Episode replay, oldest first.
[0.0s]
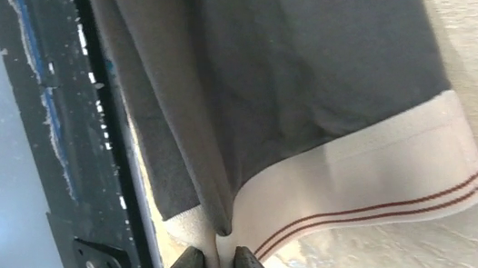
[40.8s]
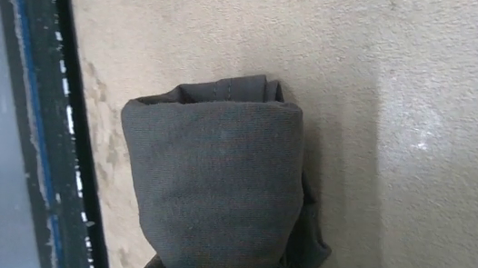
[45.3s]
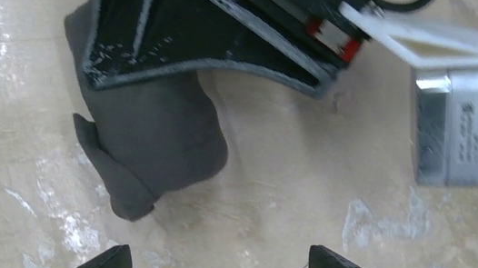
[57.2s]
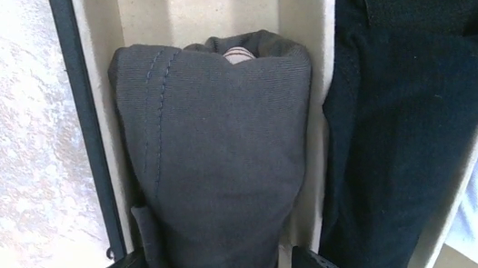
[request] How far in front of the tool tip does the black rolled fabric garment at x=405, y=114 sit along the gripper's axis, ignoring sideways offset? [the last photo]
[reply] ~0.7 cm
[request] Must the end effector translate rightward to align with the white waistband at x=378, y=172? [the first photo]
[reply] yes
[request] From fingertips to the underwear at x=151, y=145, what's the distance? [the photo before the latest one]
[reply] ~6.5 cm
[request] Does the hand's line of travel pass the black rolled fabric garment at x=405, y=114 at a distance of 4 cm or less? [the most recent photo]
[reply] no
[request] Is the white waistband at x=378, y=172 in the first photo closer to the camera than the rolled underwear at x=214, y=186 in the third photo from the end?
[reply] no
